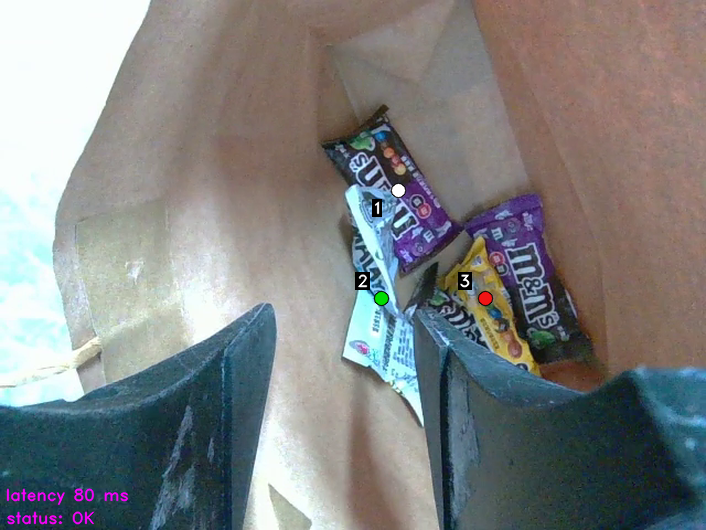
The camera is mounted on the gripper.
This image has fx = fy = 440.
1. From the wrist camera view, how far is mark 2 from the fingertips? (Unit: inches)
6.3 inches in a straight line.
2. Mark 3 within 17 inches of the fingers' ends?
yes
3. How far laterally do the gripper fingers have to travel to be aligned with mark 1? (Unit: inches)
Roughly 1.2 inches to the right.
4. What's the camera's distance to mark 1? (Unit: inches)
Maybe 13.1 inches.
